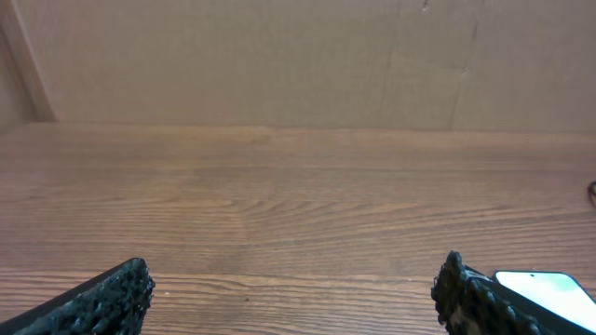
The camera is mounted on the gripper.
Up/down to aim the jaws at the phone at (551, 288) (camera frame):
down
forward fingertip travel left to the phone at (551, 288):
13.1 centimetres
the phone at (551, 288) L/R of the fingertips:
right
